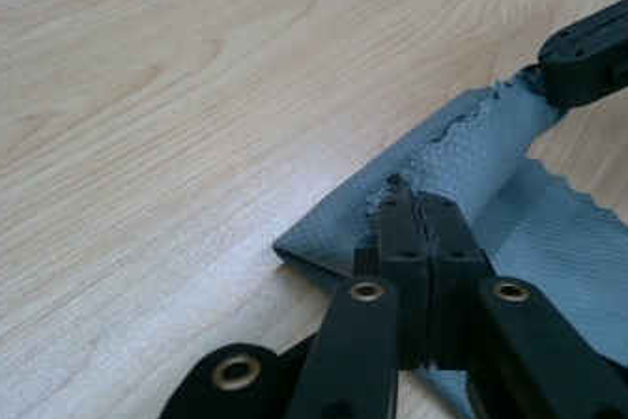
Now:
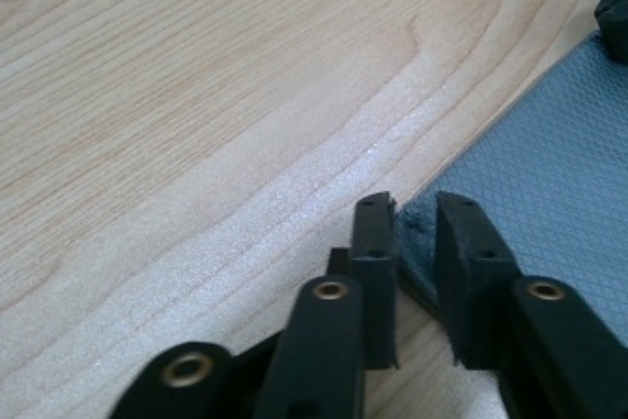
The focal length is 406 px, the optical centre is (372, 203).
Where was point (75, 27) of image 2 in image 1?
[96, 141]
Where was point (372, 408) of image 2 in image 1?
out of view
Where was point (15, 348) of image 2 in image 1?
out of view
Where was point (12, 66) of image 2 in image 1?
[37, 176]
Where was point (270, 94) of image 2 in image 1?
[271, 201]
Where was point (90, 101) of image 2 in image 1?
[112, 208]
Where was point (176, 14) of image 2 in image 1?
[186, 131]
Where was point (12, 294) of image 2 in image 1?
[41, 392]
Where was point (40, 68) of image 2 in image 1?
[64, 178]
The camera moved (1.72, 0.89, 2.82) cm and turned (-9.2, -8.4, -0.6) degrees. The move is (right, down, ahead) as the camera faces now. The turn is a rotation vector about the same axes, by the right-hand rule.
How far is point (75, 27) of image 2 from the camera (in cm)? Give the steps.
Match in image 1: (96, 141)
Lens distortion: small
Corrected for the turn = (96, 141) rotated by (9.2, 8.4, 0.6) degrees = (169, 78)
Disparity in x = 169 - 75 = 94 px
Pixels from centre = 169 - 372 = -203 px
Depth = (focal length * move right - pixels from centre * move ahead) / disparity = (406 * 1.72 - (-203) * 2.82) / 94 = (698.32 - (-572.46)) / 94 = 1270.78 / 94 = 13.5 cm
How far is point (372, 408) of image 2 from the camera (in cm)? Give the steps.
Match in image 1: out of view, so can't triangulate
Depth by eye: about 9.7 cm
